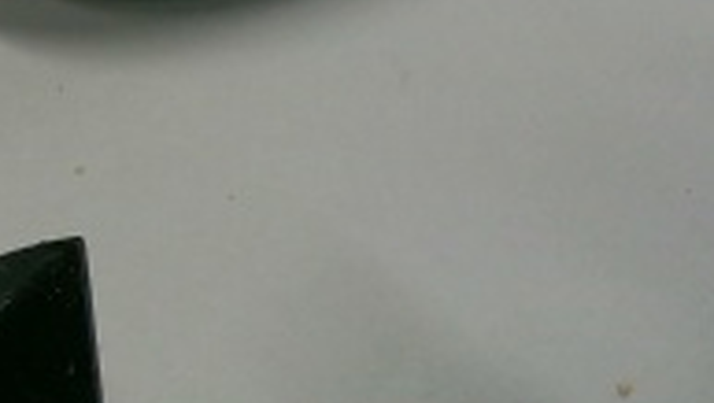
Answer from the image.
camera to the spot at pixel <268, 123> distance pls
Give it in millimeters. It's 168 mm away.
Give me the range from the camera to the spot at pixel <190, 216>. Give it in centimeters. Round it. Estimated at 16 cm.
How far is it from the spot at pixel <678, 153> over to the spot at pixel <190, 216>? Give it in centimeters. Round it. Looks like 9 cm.
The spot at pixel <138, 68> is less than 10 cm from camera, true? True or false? false
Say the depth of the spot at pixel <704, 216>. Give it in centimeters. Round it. It's roughly 13 cm from the lens.
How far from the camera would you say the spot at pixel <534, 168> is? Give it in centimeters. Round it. I'd say 14 cm.
